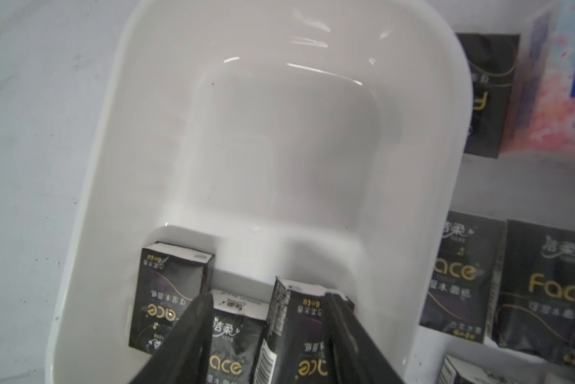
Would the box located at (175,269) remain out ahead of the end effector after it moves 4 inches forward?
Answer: Nope
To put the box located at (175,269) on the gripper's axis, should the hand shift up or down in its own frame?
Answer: Down
